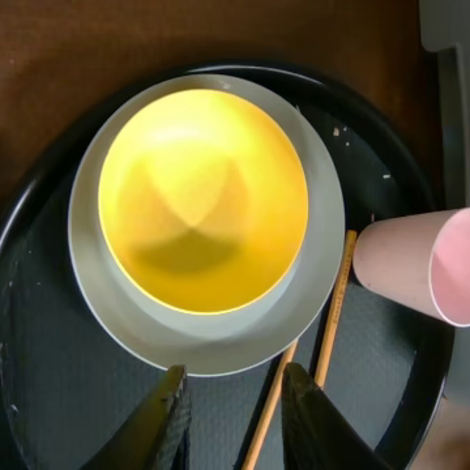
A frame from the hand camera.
1. Relative to the TCP, is the black tray located at 60,384 off to the right? (yes/no)
No.
2. How far should I advance the hand so its fingertips are level with the black tray located at 60,384? No need to be exact. Tell me briefly.
109 millimetres forward.
